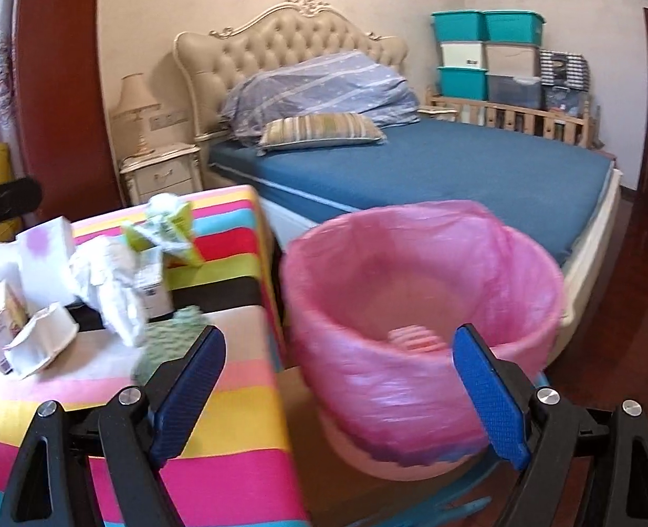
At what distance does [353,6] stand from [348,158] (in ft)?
6.877

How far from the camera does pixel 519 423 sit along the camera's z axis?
62 millimetres

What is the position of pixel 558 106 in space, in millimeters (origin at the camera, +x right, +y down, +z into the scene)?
(2089, -1375, 2074)

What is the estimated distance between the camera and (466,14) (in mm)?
2280

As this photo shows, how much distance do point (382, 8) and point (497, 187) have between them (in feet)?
8.647

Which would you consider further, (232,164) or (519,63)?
(519,63)

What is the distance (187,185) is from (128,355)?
1697 millimetres

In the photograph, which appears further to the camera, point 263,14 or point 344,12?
point 344,12

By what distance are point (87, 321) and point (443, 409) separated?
1.021 feet

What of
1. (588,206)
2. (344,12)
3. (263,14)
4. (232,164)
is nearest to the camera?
(588,206)

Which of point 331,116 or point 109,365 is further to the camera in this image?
point 331,116

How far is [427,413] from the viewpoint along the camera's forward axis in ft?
0.557

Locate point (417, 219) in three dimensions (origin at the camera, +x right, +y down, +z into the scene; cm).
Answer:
(10.4, -4.8, 35.0)

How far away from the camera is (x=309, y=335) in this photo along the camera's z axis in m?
0.205

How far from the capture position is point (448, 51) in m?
2.693

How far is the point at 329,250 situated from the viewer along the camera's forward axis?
12.70 inches

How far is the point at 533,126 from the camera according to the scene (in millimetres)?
2329

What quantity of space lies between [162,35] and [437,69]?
2812 mm

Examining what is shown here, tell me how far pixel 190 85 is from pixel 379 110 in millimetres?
1232

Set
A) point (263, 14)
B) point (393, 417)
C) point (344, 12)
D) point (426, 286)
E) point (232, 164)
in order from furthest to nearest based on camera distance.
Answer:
point (344, 12), point (263, 14), point (232, 164), point (426, 286), point (393, 417)

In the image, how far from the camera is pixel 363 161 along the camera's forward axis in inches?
43.99

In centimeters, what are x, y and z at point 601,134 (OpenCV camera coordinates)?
(299.8, -135.7, 233.8)

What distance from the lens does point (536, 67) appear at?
80.96 inches
